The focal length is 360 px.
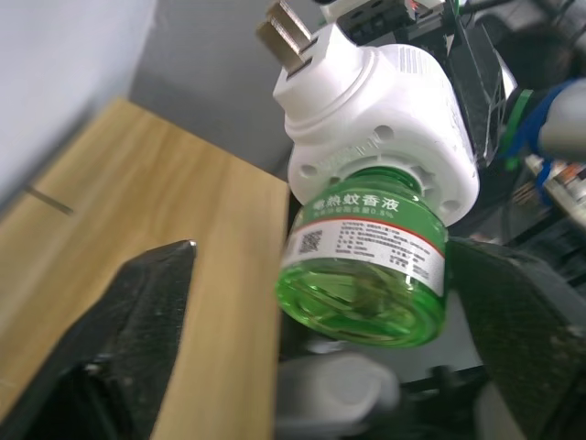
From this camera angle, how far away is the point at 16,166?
32.1 centimetres

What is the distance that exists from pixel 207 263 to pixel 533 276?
35.6 centimetres

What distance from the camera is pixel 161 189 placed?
1.421 feet

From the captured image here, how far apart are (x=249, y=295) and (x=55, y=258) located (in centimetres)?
18.7

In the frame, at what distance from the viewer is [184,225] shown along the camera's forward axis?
1.362ft

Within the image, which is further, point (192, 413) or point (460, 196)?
point (192, 413)

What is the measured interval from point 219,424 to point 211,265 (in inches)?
6.20

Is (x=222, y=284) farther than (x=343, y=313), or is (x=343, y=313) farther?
(x=222, y=284)

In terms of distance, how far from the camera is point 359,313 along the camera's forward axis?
94mm

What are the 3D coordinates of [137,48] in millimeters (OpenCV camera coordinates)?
(-247, -274, 578)

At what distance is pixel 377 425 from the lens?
1.280ft

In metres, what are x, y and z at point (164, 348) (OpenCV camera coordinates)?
(-0.027, 0.027, 0.076)

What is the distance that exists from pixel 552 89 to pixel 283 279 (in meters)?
0.31

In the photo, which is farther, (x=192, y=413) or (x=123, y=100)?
(x=123, y=100)

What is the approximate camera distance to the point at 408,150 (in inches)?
4.05

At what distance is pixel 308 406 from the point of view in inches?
16.22

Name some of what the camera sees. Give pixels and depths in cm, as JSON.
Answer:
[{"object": "labelled green bottle", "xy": [367, 269], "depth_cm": 8.4}]

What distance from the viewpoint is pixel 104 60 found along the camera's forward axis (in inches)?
17.27
